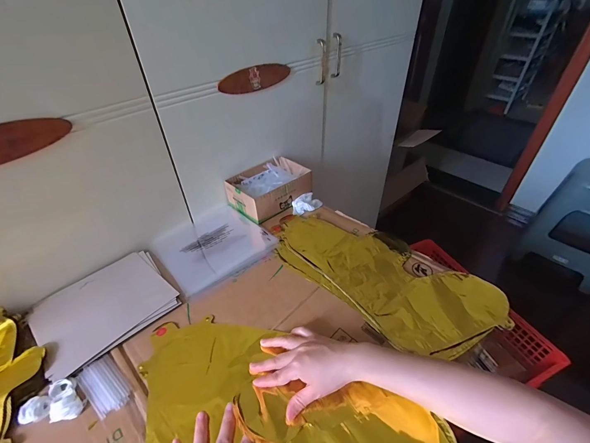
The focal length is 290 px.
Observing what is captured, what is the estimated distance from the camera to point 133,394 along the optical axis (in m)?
0.396

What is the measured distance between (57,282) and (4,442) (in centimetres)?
24.8

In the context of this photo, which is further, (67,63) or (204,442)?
(67,63)

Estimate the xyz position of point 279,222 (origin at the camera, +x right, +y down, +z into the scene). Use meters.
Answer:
(-0.037, 0.002, 0.672)

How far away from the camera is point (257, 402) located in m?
0.392

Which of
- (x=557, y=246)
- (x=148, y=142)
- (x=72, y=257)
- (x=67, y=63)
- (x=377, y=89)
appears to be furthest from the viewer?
(x=557, y=246)

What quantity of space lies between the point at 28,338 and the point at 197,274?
312 millimetres

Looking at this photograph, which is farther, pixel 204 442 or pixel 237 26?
pixel 237 26

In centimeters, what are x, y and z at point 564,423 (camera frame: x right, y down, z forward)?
(25.9, 19.3, 27.6)

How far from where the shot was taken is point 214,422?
375 mm

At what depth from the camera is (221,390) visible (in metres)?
0.402

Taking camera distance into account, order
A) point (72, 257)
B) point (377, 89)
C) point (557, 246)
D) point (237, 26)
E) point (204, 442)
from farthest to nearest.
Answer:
point (557, 246), point (377, 89), point (237, 26), point (72, 257), point (204, 442)

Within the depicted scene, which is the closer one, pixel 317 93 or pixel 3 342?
pixel 3 342

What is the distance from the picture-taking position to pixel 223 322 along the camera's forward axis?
0.481 meters

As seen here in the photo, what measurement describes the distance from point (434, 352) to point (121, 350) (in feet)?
1.582

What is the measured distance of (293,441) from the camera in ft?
1.165

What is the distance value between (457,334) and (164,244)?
1.995ft

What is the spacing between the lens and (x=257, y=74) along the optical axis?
633 mm

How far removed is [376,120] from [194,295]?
3.688 feet

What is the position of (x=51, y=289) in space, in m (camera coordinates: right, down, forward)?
(-0.443, 0.124, 0.522)

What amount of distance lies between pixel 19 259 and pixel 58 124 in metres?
0.244

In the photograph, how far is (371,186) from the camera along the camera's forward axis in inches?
58.32

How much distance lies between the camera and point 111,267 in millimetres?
571
